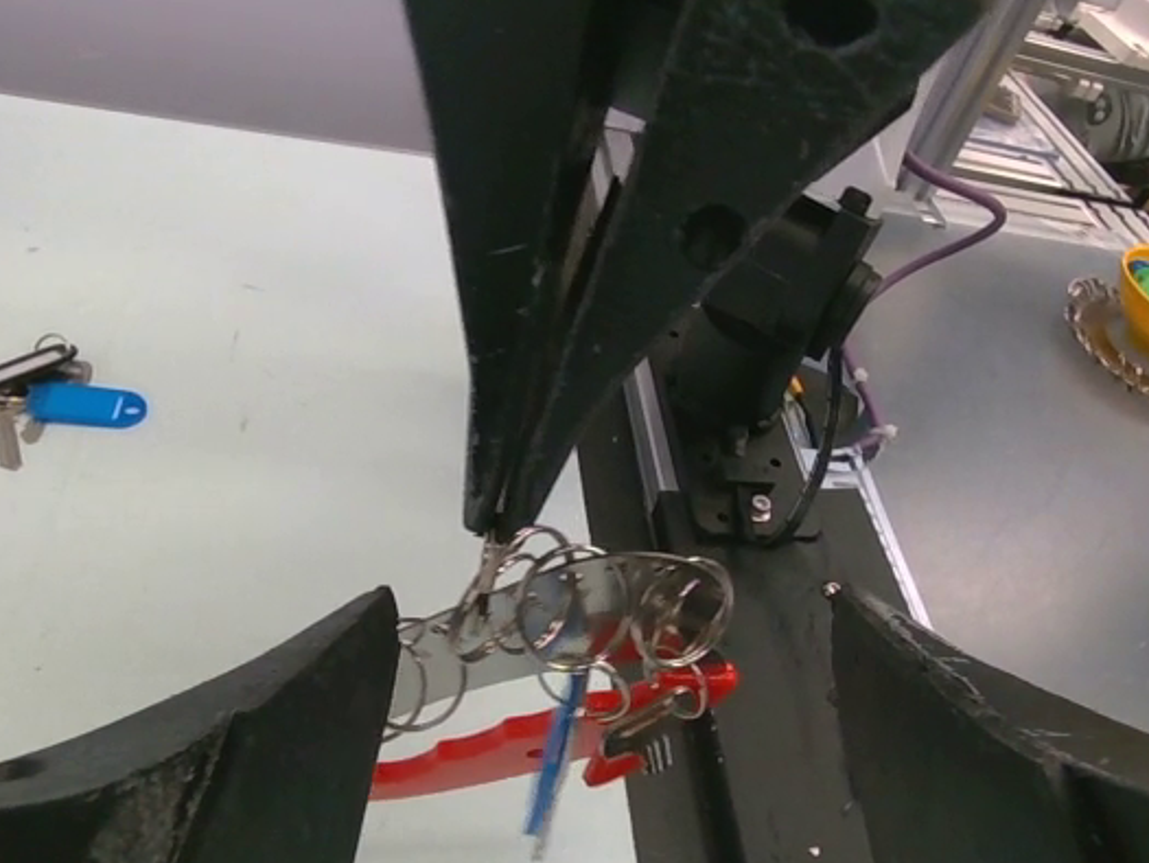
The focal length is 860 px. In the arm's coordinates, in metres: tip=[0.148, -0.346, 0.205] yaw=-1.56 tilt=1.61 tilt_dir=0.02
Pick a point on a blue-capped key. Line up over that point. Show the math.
Blue-capped key: pixel (55, 404)
Spot straight below the gripper: (609, 604)
Offset right in the image ~ -0.216 m
Offset up in the image ~ 0.204 m
Image right, in the arm's axes = (cos(yaw), sin(yaw)) = (cos(-1.56), sin(-1.56)) = (0.011, -1.000)
Image up, in the arm's axes = (-sin(yaw), cos(yaw)) = (1.000, 0.011)
Move = offset right * image right + offset up * image up = -0.216 * (0.011, -1.000) + 0.204 * (1.000, 0.011) = (0.202, 0.218) m
Goal = tip + move = (0.148, -0.346) + (0.202, 0.218) = (0.350, -0.128) m
Distance to move = sqrt(0.202**2 + 0.218**2) = 0.297 m
Already lined up (within 0.02 m)? 0.297 >= 0.02, so no
